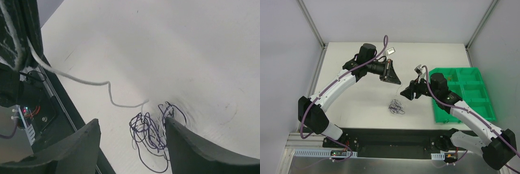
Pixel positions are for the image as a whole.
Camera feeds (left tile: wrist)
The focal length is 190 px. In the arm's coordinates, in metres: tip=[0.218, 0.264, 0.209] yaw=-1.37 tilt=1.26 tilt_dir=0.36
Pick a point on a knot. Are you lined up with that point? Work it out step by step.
Knot: pixel (131, 127)
Where the gripper would land if it went straight down: (183, 145)
Gap right in the image ≈ -0.098 m
Gap up in the image ≈ 0.039 m
Image right, in the arm's axes = (cos(yaw), sin(yaw)) = (cos(-1.37), sin(-1.37)) = (0.199, -0.980)
Image up, in the arm's axes = (-sin(yaw), cos(yaw)) = (0.980, 0.199)
Move = gap right · image right + gap up · image up = -0.098 · (0.199, -0.980) + 0.039 · (0.980, 0.199) = (0.019, 0.104) m
Goal = tip + move = (0.218, 0.264) + (0.019, 0.104) = (0.237, 0.368) m
Length of the move = √(0.019² + 0.104²) = 0.106 m
Lined up (within 0.02 m)? 0.106 ≥ 0.02, so no
